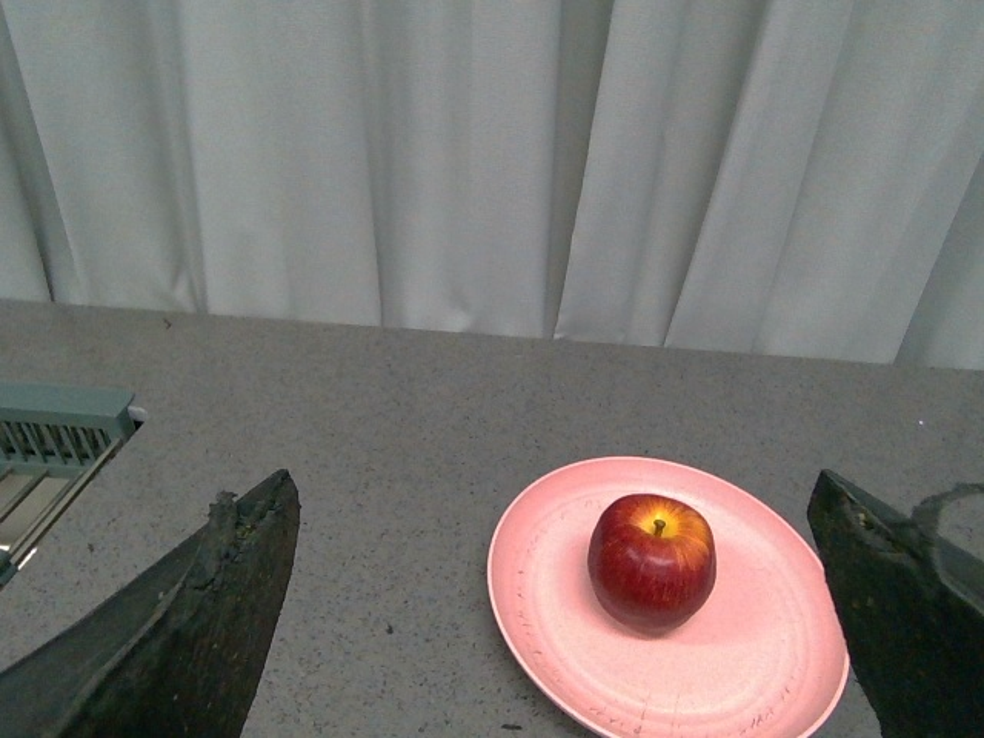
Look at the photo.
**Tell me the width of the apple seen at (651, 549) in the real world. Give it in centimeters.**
Approximately 7.4 cm.

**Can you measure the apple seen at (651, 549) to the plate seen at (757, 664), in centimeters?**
Approximately 10.3 cm.

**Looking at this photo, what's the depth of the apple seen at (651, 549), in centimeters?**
Approximately 35.7 cm.

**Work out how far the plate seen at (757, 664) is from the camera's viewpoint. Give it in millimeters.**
Approximately 371 mm.

